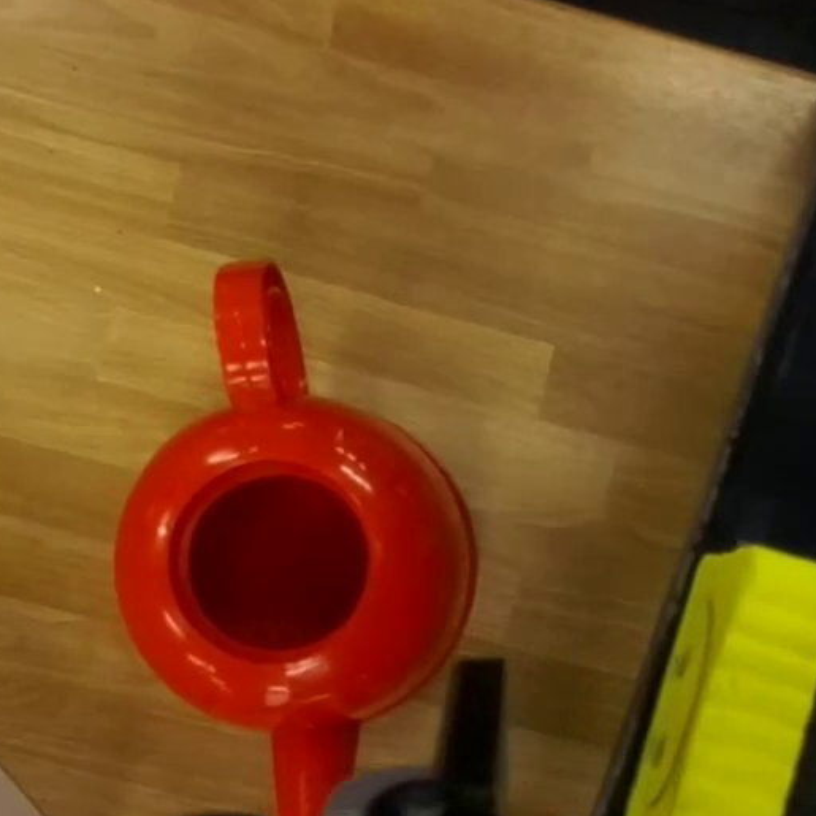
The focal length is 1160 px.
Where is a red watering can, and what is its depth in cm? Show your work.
Position in the image: (422, 582)
Edges: (139, 655), (405, 434)
Span in pixels = sqrt((405 - 139)^2 + (655 - 434)^2) = 346 px
Real span ≈ 10.0 cm
Depth = focal length * real span / span in pixels = 1160 * 10.0 / 346 = 33.5 cm
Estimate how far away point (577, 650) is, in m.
0.420
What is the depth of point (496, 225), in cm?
42.2
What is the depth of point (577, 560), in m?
0.421
